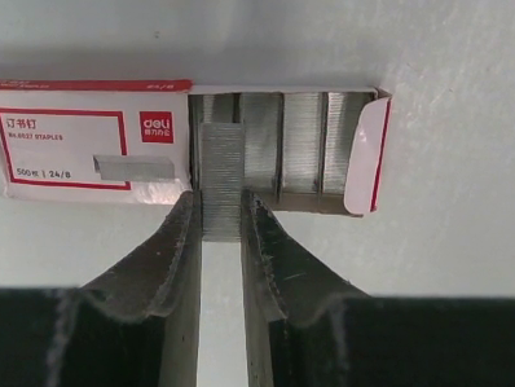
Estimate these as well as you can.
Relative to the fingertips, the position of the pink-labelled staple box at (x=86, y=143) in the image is higher.
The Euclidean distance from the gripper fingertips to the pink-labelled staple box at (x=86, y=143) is 47 mm.
